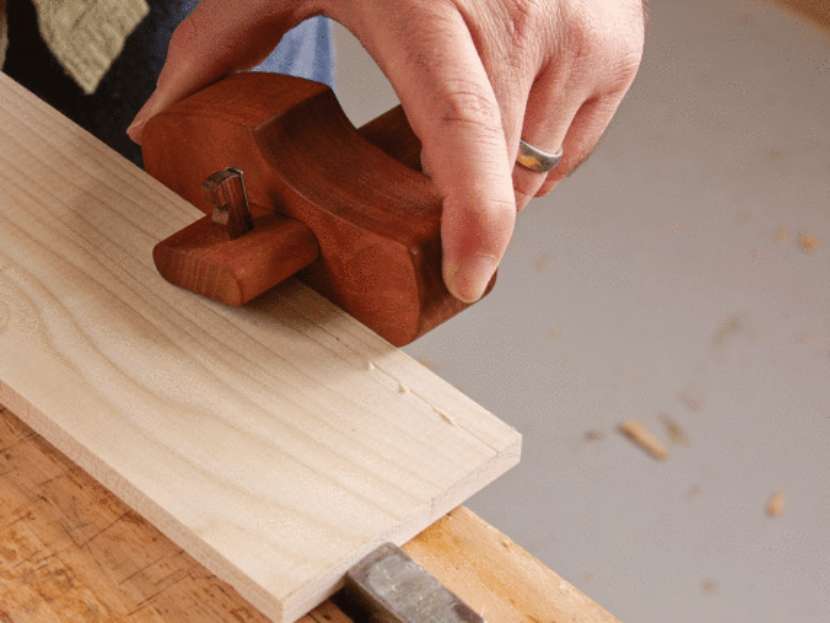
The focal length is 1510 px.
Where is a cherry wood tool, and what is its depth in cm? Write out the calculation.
Location: (302, 204)
Edges: (148, 122), (491, 288)
Size in the image = sqrt((491 - 148)^2 + (288 - 122)^2) = 381 px
Actual size ≈ 12.5 cm
Distance from the camera = focal length * actual size / size in the image = 1510 * 12.5 / 381 = 49.5 cm
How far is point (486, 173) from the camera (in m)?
0.483
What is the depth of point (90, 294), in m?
0.496
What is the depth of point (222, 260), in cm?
48.2
